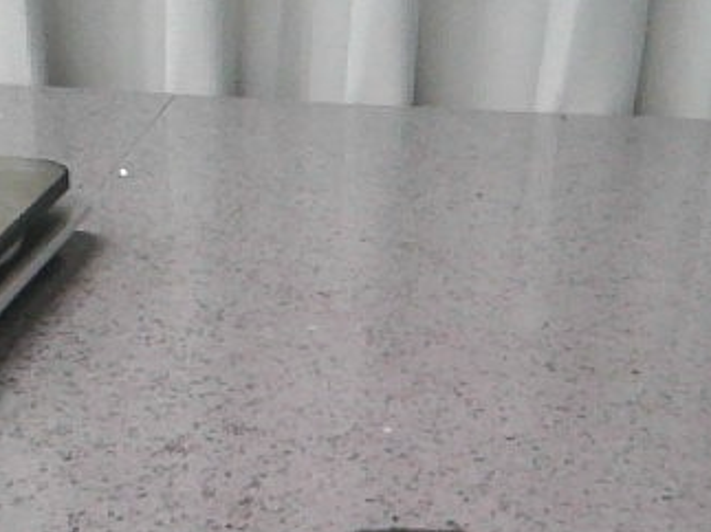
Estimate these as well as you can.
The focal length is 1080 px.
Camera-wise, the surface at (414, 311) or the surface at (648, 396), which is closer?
The surface at (648, 396).
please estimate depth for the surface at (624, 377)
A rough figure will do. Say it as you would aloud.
Thirty-nine centimetres.
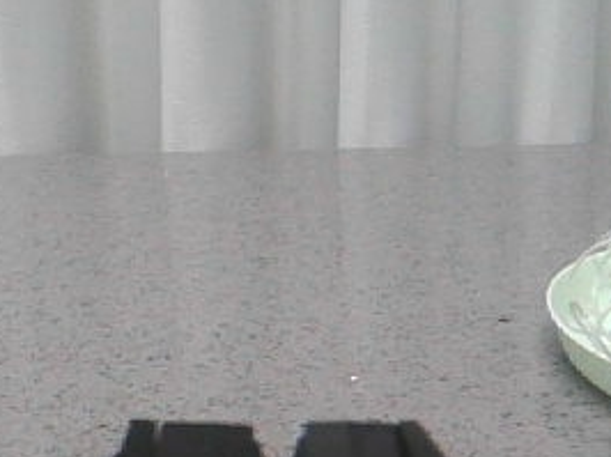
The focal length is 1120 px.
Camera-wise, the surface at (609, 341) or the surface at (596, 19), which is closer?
The surface at (609, 341).
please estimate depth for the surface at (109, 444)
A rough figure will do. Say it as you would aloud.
Thirty-seven centimetres.
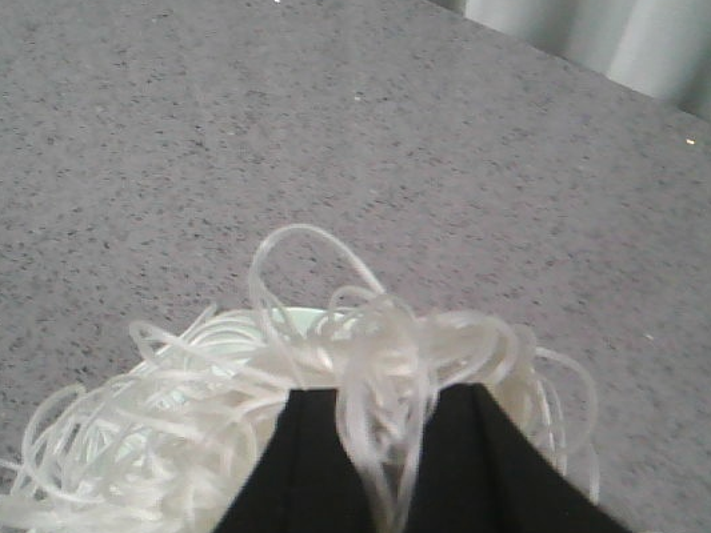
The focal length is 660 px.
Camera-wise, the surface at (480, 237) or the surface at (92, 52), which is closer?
The surface at (480, 237).
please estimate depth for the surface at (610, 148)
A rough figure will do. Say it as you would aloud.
Forty-five centimetres.
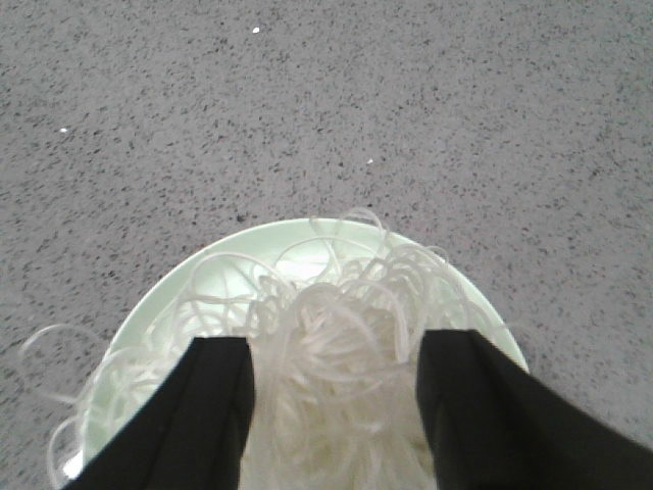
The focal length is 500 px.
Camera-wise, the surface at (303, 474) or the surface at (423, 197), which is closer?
The surface at (303, 474).
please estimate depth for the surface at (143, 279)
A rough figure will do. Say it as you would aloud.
Twenty-five centimetres.
